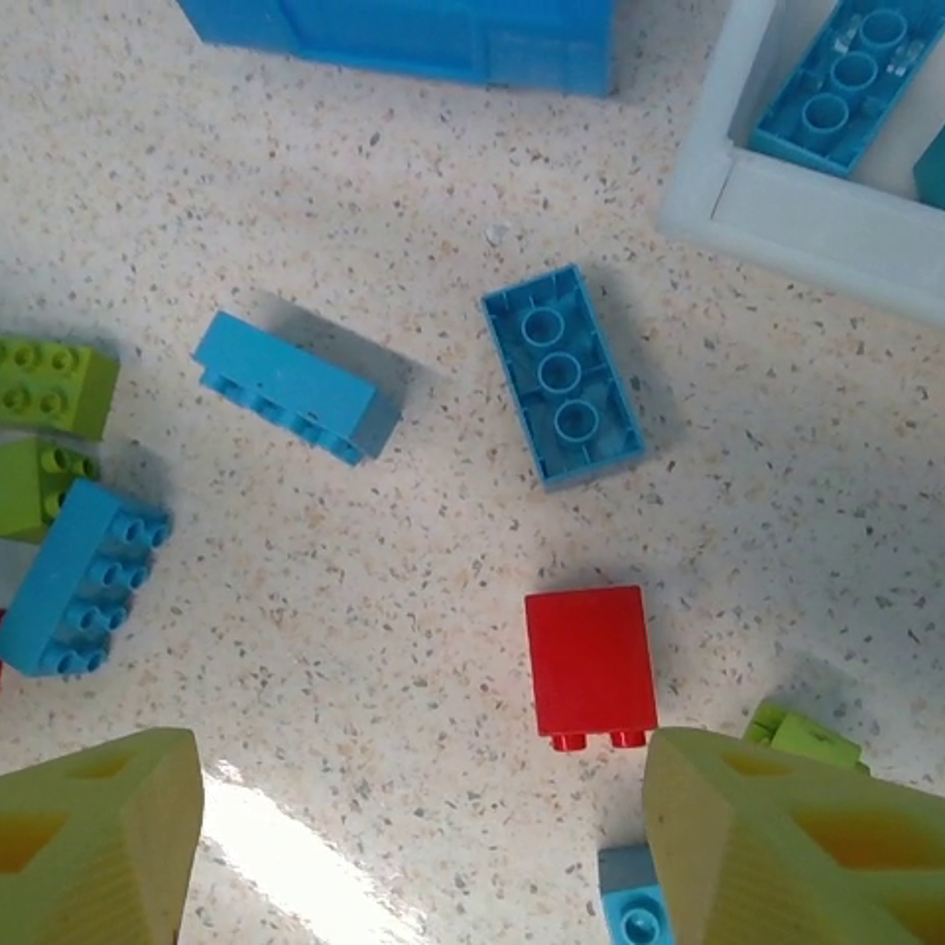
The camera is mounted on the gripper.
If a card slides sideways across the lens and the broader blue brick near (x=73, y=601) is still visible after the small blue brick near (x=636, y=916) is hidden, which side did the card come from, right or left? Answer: Right
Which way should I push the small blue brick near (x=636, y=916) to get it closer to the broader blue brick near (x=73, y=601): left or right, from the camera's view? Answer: Left
